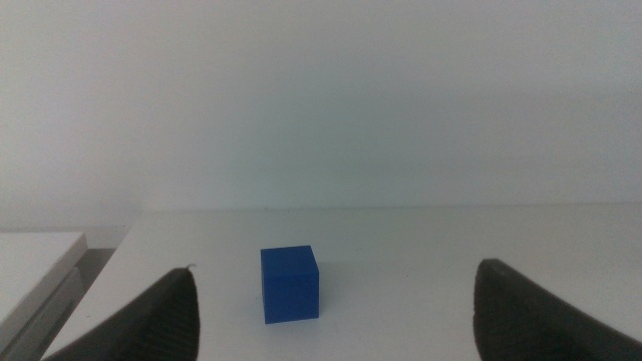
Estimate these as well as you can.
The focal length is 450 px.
- Give me the depth of the point at 52,32.
- 54.7 centimetres.
- what is distance of the point at 376,196 to the camera
- 65.5 centimetres.
- Depth to the point at 386,95, please.
- 59.9 centimetres.
- Guess how far the point at 187,337 is from the lens.
- 11.0 centimetres.
